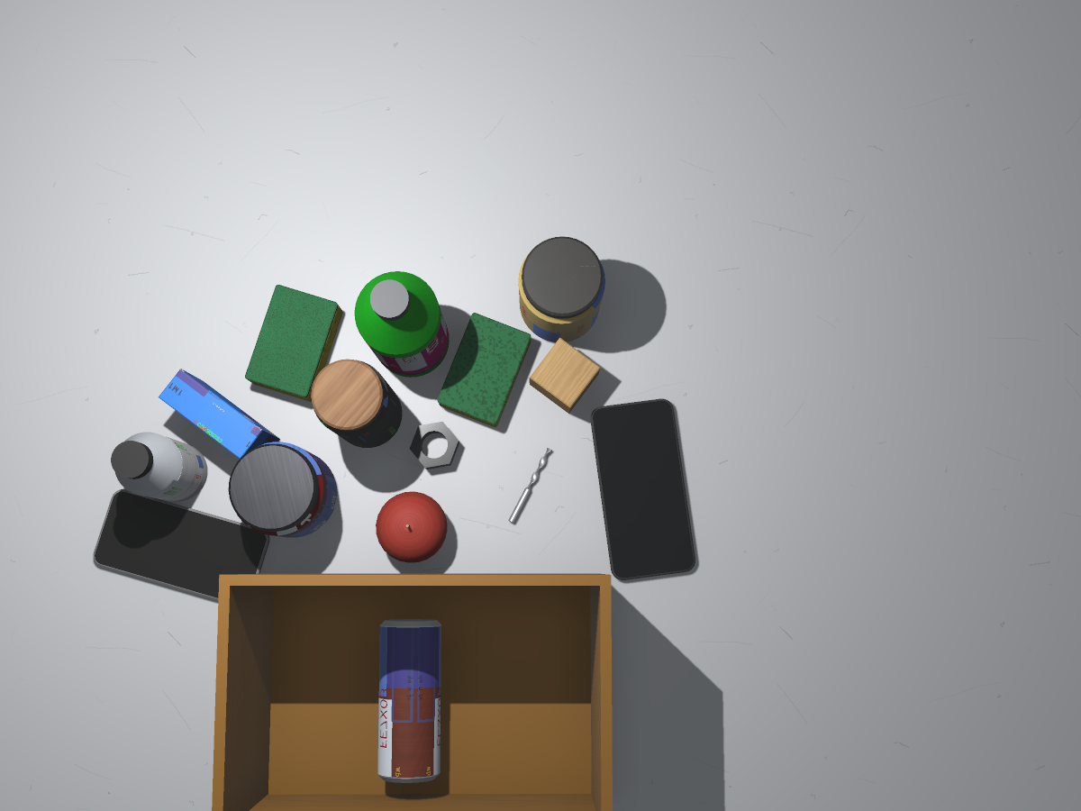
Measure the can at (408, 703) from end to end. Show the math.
Actual size ≈ 13.5 cm
Edges: (408, 782), (410, 619)
Size in the image = √((410 - 408)² + (782 - 619)²) = 163 px
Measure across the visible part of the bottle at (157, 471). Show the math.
Actual size ≈ 5.0 cm
Edges: (153, 496), (165, 436)
Size in the image = √((165 - 153)² + (496 - 436)²) = 61 px
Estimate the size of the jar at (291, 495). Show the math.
Actual size ≈ 9.6 cm
Edges: (234, 467), (330, 515)
Size in the image = √((330 - 234)² + (515 - 467)²) = 107 px
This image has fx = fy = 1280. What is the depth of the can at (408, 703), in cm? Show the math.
Depth = focal length · actual size / size in the image = 1280 · 13.5 / 163 = 106.0 cm
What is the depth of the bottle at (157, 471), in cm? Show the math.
Depth = focal length · actual size / size in the image = 1280 · 5.0 / 61 = 104.9 cm
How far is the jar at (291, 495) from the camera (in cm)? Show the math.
Depth = focal length · actual size / size in the image = 1280 · 9.6 / 107 = 114.8 cm
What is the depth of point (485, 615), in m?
1.14
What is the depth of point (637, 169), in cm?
119.7
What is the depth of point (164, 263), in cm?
118.4
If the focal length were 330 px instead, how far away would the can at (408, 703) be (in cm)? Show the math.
Depth = focal length · actual size / size in the image = 330 · 13.5 / 163 = 27.3 cm
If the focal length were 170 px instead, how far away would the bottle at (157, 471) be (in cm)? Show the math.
Depth = focal length · actual size / size in the image = 170 · 5.0 / 61 = 13.9 cm
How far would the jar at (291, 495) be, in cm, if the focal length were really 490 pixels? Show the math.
Depth = focal length · actual size / size in the image = 490 · 9.6 / 107 = 44.0 cm
